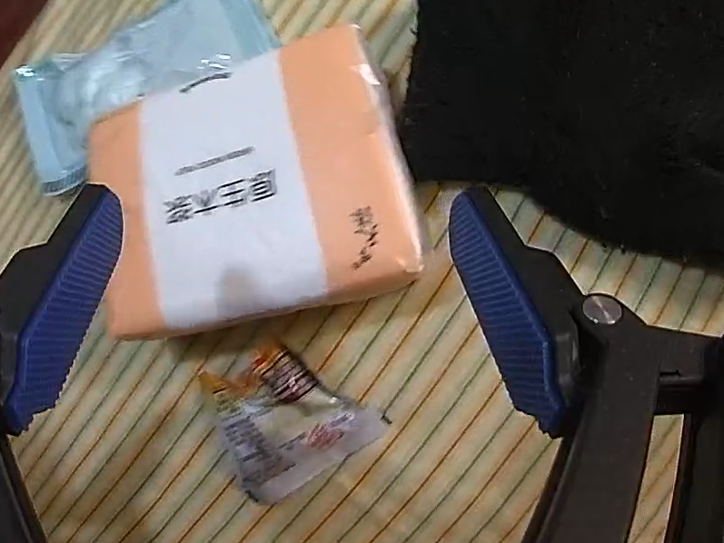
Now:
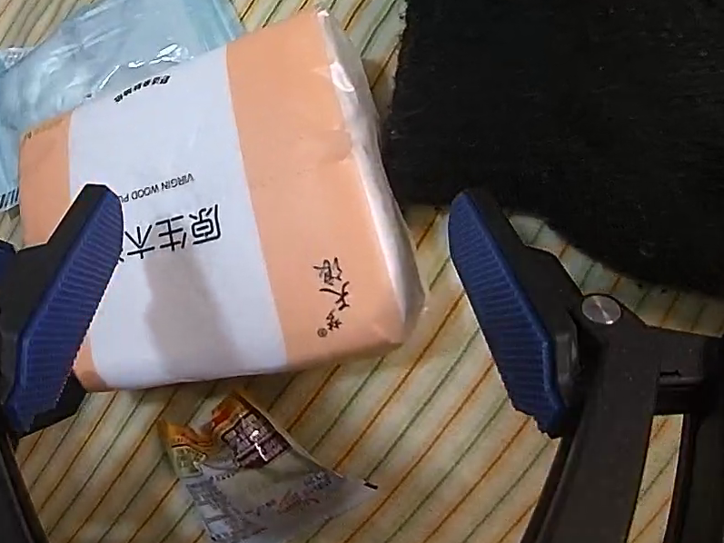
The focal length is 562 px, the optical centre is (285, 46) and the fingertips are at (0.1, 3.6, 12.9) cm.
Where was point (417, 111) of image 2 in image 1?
[426, 104]
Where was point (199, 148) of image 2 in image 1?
[258, 127]
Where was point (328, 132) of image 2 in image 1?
[361, 113]
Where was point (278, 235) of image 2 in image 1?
[322, 191]
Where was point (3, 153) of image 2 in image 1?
[57, 143]
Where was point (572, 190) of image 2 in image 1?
[547, 167]
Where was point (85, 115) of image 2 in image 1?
[154, 104]
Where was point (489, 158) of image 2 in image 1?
[481, 143]
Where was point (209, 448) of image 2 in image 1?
[247, 390]
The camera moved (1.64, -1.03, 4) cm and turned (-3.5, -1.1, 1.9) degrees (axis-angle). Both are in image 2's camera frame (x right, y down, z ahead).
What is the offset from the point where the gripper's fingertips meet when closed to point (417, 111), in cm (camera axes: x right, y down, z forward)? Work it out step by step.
In image 1: (426, 104)
Lens distortion: small
Without the rotation = (426, 104) rotated by (3.5, 1.1, -1.9) degrees = (438, 65)
Shift in y = 65 − 111 = -46 px
Pixels from centre = 65 − 46 = 19 px
Depth = (focal length × move down − pixels from centre × move ahead) ÷ shift = (562 × (-1.03) − 19 × 4) ÷ (-46) = (-578.86 − 76) ÷ (-46) = -654.86 ÷ (-46) = 14.2 cm
Right of the camera = (x − centre x) × depth ÷ focal length = (417 − 285) × 14.2 ÷ 562 = 3.3 cm
Down from the camera = (y − centre y) × depth ÷ focal length = (111 − 46) × 14.2 ÷ 562 = 1.6 cm
Offset = (right, down, depth) − fingertips = (3.3, 1.6, 14.2) − (0.1, 3.6, 12.9) = (3.2, -2.0, 1.3) cm
Is that point where the fingertips would close? no
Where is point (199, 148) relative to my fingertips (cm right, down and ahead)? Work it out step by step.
In image 1: (258, 127)
Lens distortion: small
Without the rotation = (258, 127) rotated by (3.5, 1.1, -1.9) degrees = (271, 93)
Shift in x = 271 − 199 = 72 px
Pixels from centre = 271 − 285 = -14 px
Depth = (focal length × move right − pixels from centre × move ahead) ÷ shift = (562 × 1.64 − (-14) × 4) ÷ 72 = (921.68 − (-56)) ÷ 72 = 977.68 ÷ 72 = 13.6 cm
Right of the camera = (x − centre x) × depth ÷ focal length = (199 − 285) × 13.6 ÷ 562 = -2.1 cm
Down from the camera = (y − centre y) × depth ÷ focal length = (148 − 46) × 13.6 ÷ 562 = 2.5 cm
Offset = (right, down, depth) − fingertips = (-2.1, 2.5, 13.6) − (0.1, 3.6, 12.9) = (-2.2, -1.1, 0.7) cm
Is that point where the fingertips would close? maybe
